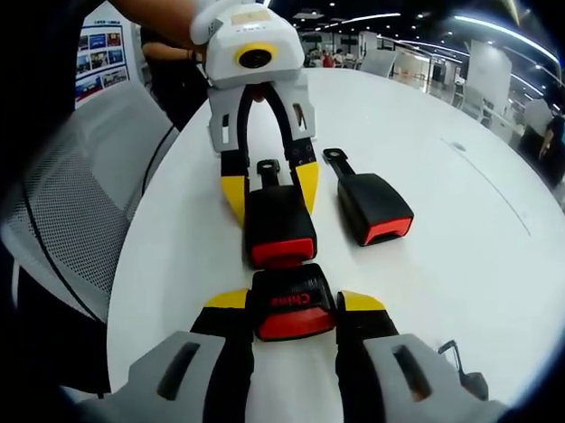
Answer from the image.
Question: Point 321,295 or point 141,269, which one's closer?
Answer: Point 321,295.

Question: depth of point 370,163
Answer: Approximately 23.8 cm.

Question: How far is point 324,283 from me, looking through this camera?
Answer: Approximately 11.2 cm.

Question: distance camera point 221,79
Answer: Approximately 11.3 cm.

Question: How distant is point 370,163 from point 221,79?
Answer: Approximately 21.1 cm.

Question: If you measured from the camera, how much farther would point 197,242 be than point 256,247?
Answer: Approximately 4.4 cm.

